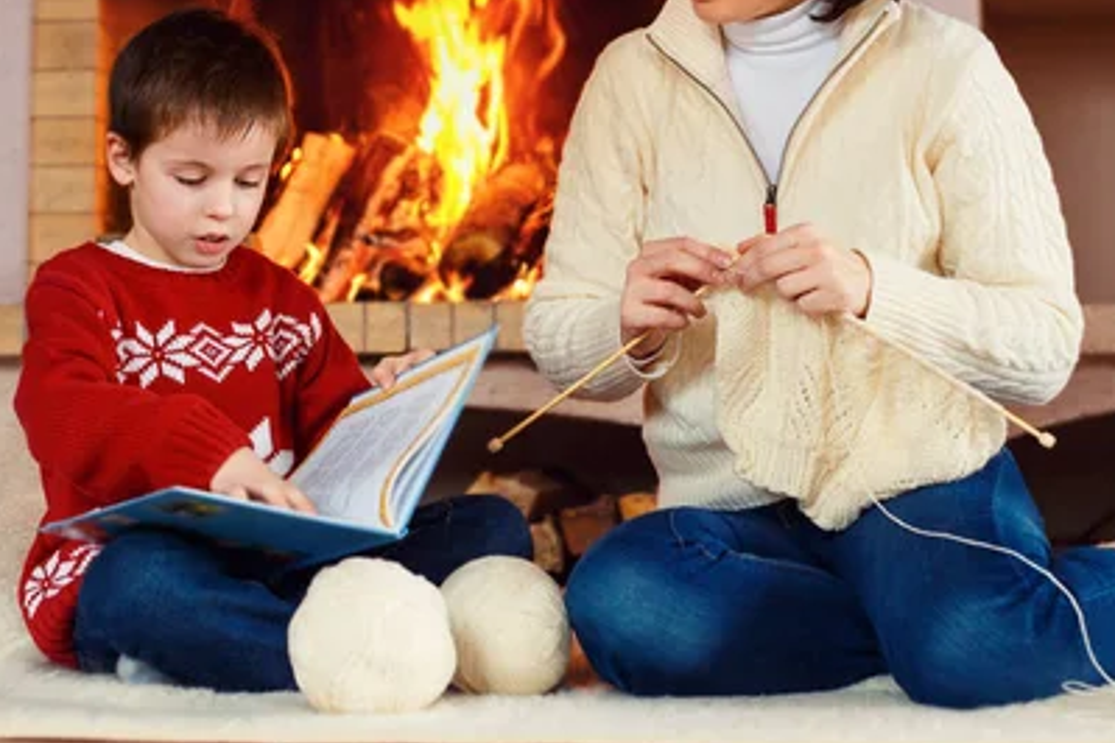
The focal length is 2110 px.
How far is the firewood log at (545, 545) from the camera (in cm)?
248.9
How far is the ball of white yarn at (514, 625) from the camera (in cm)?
144.5
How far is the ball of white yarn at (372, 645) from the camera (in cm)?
133.9
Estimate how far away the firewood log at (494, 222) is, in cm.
253.3
